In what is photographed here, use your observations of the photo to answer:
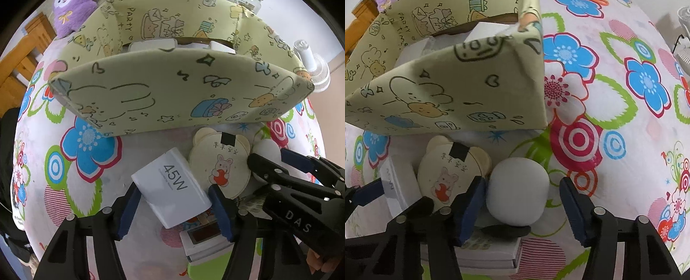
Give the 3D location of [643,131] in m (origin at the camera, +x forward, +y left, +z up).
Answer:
(0.126, -0.132, 0.009)

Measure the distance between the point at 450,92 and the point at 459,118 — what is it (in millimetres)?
35

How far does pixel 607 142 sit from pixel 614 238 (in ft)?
0.32

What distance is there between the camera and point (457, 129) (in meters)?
0.12

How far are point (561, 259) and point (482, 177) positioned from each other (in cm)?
10.5

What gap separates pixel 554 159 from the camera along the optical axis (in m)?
0.13

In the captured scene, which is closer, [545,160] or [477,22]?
[545,160]

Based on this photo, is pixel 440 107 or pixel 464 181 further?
pixel 464 181

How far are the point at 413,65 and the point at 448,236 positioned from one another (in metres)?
0.07

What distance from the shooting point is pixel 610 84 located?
5.50 inches

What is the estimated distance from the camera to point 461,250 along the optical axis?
0.283 ft

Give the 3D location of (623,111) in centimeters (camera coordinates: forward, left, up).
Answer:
(13.2, -10.8, 2.9)

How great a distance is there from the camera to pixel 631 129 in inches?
5.04

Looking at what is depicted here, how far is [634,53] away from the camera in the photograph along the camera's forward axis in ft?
0.48

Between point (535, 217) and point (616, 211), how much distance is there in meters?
0.08

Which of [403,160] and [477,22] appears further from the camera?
[477,22]

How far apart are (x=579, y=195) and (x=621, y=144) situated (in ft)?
0.26

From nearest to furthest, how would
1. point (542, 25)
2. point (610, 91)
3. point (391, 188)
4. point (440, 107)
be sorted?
point (440, 107) → point (391, 188) → point (610, 91) → point (542, 25)

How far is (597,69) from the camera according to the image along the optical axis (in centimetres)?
14.5

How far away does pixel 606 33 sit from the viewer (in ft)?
0.51

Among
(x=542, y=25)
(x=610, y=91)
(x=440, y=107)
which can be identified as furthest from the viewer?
(x=542, y=25)

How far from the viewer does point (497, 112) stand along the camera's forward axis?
8.7cm

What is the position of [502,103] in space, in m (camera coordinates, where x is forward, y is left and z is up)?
(0.076, 0.008, 0.018)
